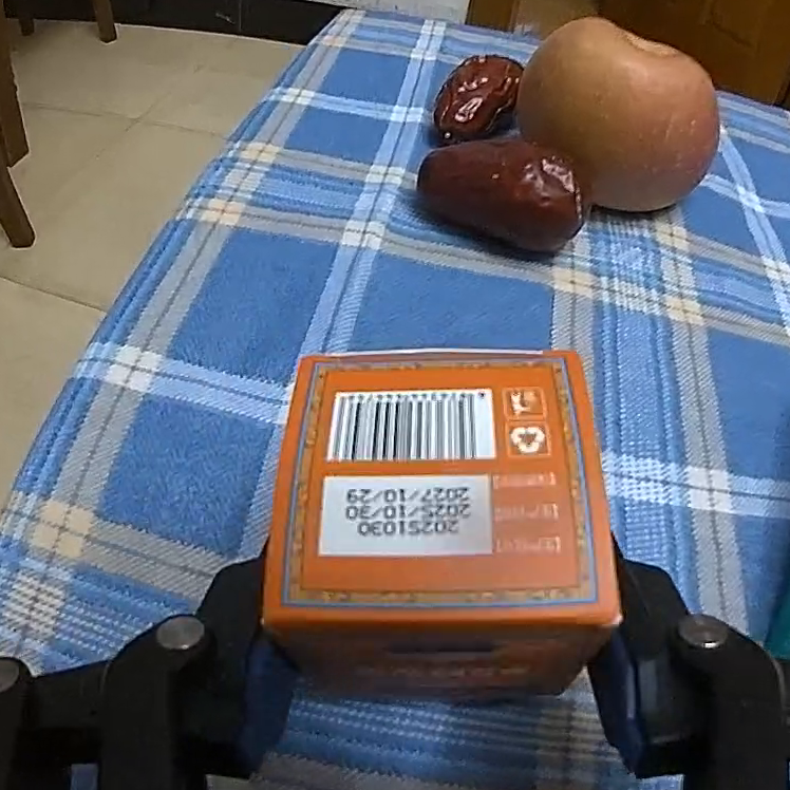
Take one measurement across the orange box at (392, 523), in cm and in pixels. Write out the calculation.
Real span ≈ 4.4 cm
Endpoints: (271, 523), (608, 523)
Span in pixels = 608 - 271 = 337 px
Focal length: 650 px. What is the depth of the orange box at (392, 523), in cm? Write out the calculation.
Depth = focal length · real span / span in pixels = 650 · 4.4 / 337 = 8.5 cm
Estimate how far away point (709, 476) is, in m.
0.160
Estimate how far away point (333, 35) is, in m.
0.307
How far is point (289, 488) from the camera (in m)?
0.084
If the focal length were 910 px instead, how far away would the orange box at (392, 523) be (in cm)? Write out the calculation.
Depth = focal length · real span / span in pixels = 910 · 4.4 / 337 = 11.9 cm
